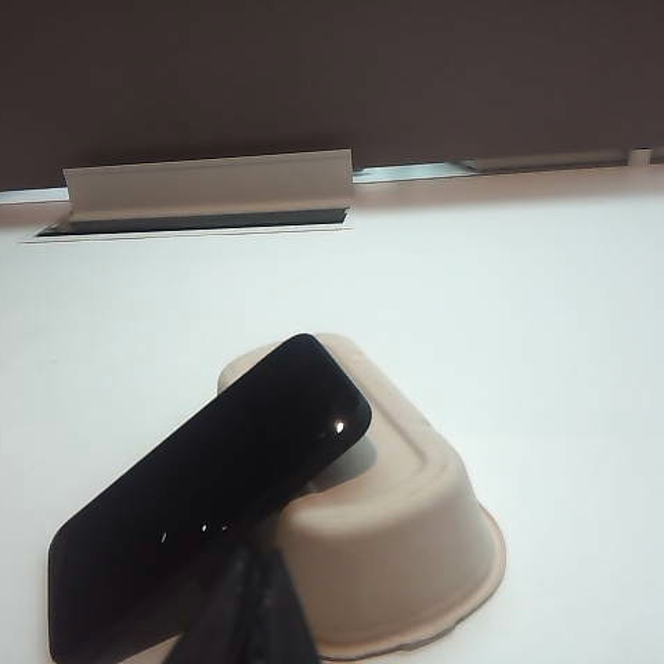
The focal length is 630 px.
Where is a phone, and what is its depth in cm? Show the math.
Position in the image: (134, 560)
Edge pixels: (49, 638), (353, 384)
Size in the image = sqrt((353 - 49)^2 + (638 - 384)^2) = 396 px
True size ≈ 15.9 cm
Distance = focal length * true size / size in the image = 630 * 15.9 / 396 = 25.3 cm
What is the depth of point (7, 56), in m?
0.764
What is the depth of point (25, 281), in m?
0.645
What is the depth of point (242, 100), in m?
0.743
